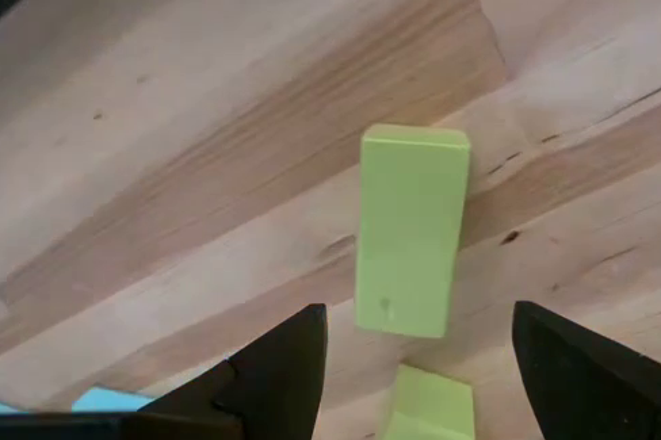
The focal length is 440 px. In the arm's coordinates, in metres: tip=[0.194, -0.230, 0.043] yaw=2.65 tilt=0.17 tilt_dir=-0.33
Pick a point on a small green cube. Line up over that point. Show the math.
Small green cube: pixel (425, 427)
Where the gripper would land: (432, 279)
Gap right in the image ≈ 0.000 m
Gap up in the image ≈ -0.059 m
Image right, in the arm's axes = (cos(yaw), sin(yaw)) = (cos(2.65), sin(2.65)) = (-0.882, 0.472)
Image up, in the arm's axes = (-sin(yaw), cos(yaw)) = (-0.472, -0.882)
Move = gap right · image right + gap up · image up = 0.000 · (-0.882, 0.472) + (-0.059) · (-0.472, -0.882) = (0.028, 0.052) m
Target = tip + move = (0.194, -0.230) + (0.028, 0.052) = (0.222, -0.178) m
Length of the move = √(0.028² + 0.052²) = 0.059 m
Already lined up (within 0.02 m)? 0.059 ≥ 0.02, so no
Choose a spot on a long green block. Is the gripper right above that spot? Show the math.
Long green block: pixel (411, 230)
Where the gripper would land: (432, 279)
Gap right in the image ≈ -0.007 m
Gap up in the image ≈ 0.015 m
Image right, in the arm's axes = (cos(yaw), sin(yaw)) = (cos(2.65), sin(2.65)) = (-0.882, 0.472)
Image up, in the arm's axes = (-sin(yaw), cos(yaw)) = (-0.472, -0.882)
Move = gap right · image right + gap up · image up = -0.007 · (-0.882, 0.472) + 0.015 · (-0.472, -0.882) = (-0.001, -0.017) m
Target = tip + move = (0.194, -0.230) + (-0.001, -0.017) = (0.193, -0.247) m
Length of the move = √((-0.001)² + (-0.017)²) = 0.017 m
Lined up (within 0.02 m)? 0.017 < 0.02, so yes
